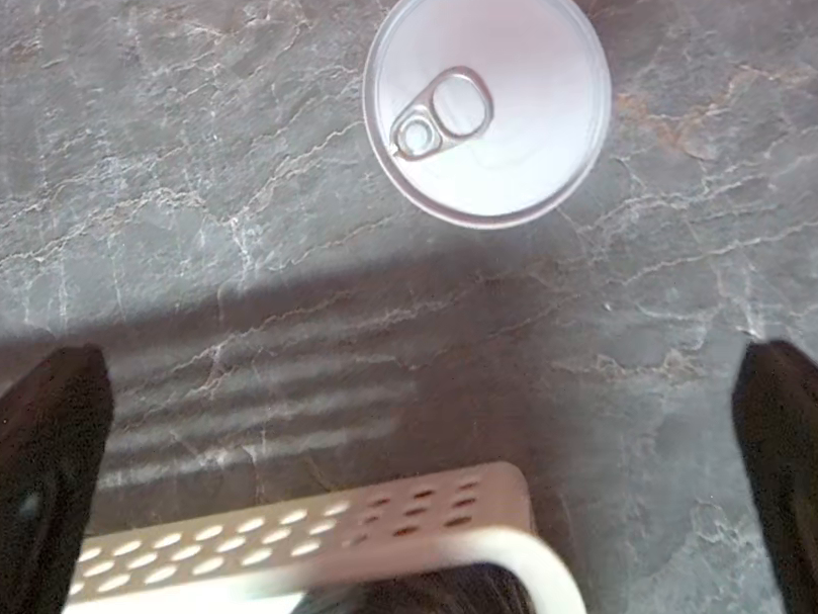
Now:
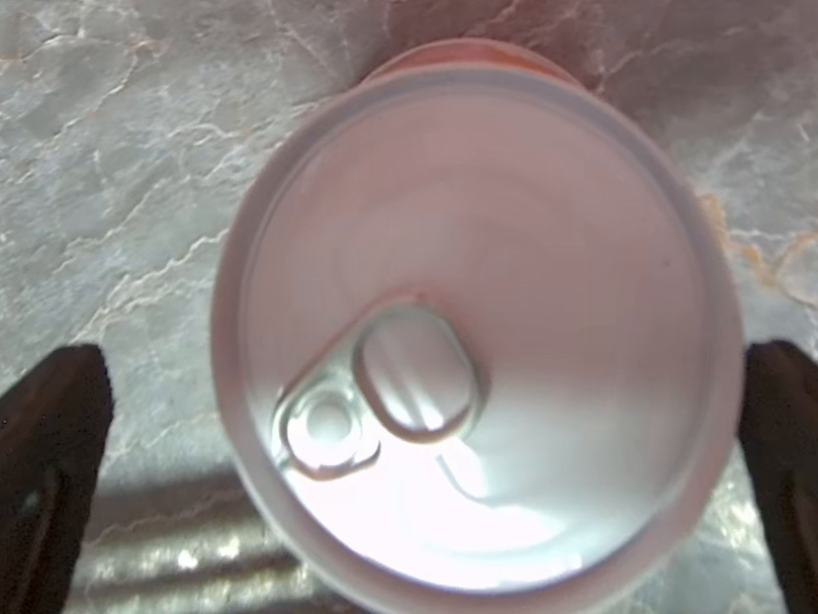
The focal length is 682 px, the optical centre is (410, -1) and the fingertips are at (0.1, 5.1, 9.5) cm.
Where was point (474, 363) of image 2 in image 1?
[486, 100]
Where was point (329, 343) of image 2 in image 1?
[417, 96]
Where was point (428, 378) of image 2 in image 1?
[464, 109]
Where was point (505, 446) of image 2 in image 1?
[502, 139]
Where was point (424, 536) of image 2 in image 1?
[465, 189]
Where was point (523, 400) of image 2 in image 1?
[510, 111]
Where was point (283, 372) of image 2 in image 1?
[395, 110]
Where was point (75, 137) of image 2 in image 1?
[261, 76]
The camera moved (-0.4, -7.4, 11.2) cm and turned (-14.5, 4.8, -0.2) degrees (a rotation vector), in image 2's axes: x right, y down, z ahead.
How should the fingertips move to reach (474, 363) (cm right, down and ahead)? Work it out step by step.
Match in image 1: (486, 100)
Lens distortion: small
With the camera's turn undone = (486, 100) rotated by (14.5, -4.8, 0.2) degrees = (428, -74)
Parallax in y = -74 - 363 = -437 px
Pixels from centre = -74 - (-1) = -73 px
Depth = (focal length * move down - pixels from centre * move ahead) / parallax = (682 * (-7.4) - (-73) * 11.2) / (-437) = (-5046.8 - (-817.6)) / (-437) = -4229.2 / (-437) = 9.7 cm
Right of the camera ≈ 0.9 cm
Down from the camera ≈ 4.8 cm
From the fingertips = (right, down, depth) - fingertips = (0.9, 4.8, 9.7) - (0.1, 5.1, 9.5) = (0.8, -0.3, 0.2) cm
Between the fingers? yes
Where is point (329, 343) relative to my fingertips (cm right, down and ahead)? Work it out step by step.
Match in image 1: (417, 96)
Lens distortion: small
With the camera's turn undone = (417, 96) rotated by (14.5, -4.8, 0.2) degrees = (360, -78)
Parallax in y = -78 - 343 = -421 px
Pixels from centre = -78 - (-1) = -77 px
Depth = (focal length * move down - pixels from centre * move ahead) / parallax = (682 * (-7.4) - (-77) * 11.2) / (-421) = (-5046.8 - (-862.4)) / (-421) = -4184.4 / (-421) = 9.9 cm
Right of the camera ≈ -1.2 cm
Down from the camera ≈ 4.7 cm
From the fingertips = (right, down, depth) - fingertips = (-1.2, 4.7, 9.9) - (0.1, 5.1, 9.5) = (-1.3, -0.4, 0.4) cm
Between the fingers? maybe
